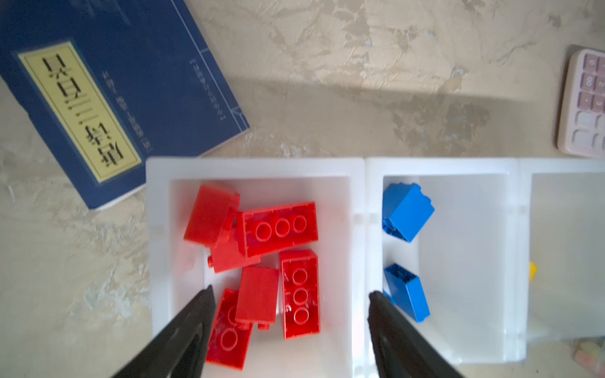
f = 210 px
**Along the gripper's axis, how far is the blue lego near [408, 209] ahead of the jaws?
A) 2.3in
B) 3.6in
C) 1.4in**
B)

**In which direction and by how much should the end effector translate sideways to align with the blue lego near [408, 209]?
A) left: 4.0in
B) right: 4.0in**
B)

**In 3D, how far are the fingertips from the white bin near [467, 255]?
A) 6.7in
B) 11.8in**
A)

